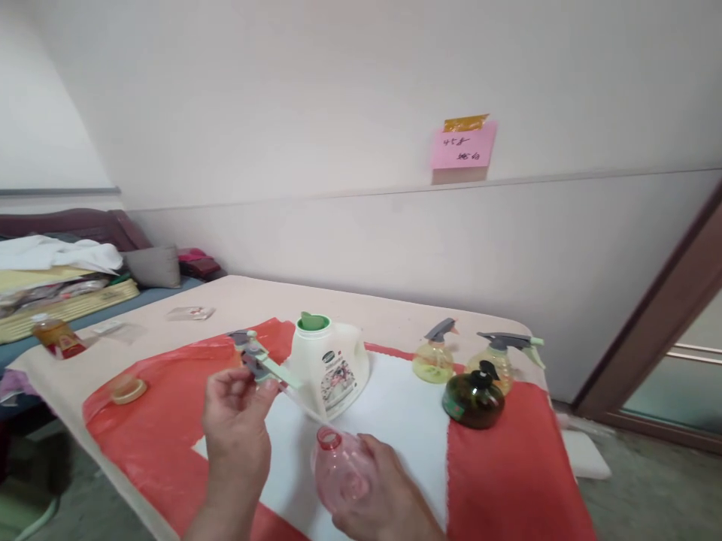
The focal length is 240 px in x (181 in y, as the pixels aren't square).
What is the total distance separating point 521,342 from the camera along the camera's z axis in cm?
45.6

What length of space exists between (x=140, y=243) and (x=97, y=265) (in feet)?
1.968

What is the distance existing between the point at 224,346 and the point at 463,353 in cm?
62.4

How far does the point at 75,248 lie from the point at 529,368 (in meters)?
1.605

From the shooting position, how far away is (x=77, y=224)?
3.438ft

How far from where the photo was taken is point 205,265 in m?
1.164

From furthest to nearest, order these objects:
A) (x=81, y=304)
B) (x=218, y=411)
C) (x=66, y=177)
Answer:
1. (x=66, y=177)
2. (x=81, y=304)
3. (x=218, y=411)

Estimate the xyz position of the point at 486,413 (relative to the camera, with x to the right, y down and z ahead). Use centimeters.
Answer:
(20.4, 32.0, 44.2)

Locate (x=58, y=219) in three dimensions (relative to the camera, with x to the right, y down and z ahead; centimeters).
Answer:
(-163.8, -37.6, 102.0)

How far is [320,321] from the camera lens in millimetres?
366

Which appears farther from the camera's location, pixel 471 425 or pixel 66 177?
pixel 66 177

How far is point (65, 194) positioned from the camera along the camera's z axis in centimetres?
110.0

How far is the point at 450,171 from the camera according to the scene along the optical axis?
72.0 centimetres

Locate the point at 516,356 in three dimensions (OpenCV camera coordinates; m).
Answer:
(0.338, 0.258, 0.606)

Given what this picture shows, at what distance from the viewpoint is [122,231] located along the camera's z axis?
118.7 centimetres

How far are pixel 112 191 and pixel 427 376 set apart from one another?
2040mm

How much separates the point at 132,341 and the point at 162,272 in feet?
1.661

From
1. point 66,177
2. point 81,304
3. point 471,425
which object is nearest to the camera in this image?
point 471,425

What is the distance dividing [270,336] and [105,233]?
1424mm

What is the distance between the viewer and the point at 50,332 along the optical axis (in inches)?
20.12

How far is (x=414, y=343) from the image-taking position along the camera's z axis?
26.50 inches

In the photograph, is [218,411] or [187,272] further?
[187,272]

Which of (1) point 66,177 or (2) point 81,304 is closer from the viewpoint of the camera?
(2) point 81,304
